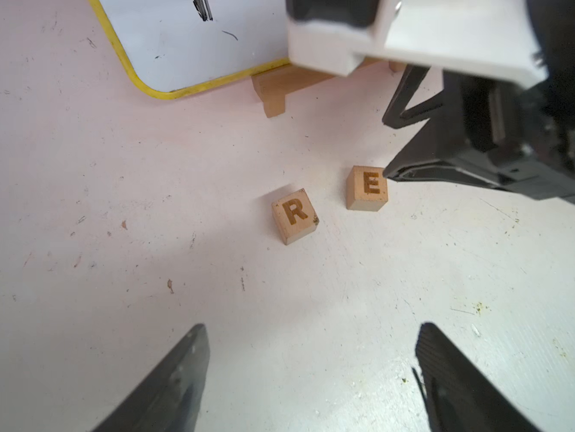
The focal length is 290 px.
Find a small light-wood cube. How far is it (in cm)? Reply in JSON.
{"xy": [296, 218], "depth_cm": 22.8}
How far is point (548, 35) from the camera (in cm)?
10.3
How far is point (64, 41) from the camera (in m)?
0.300
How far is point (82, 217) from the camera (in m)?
0.238
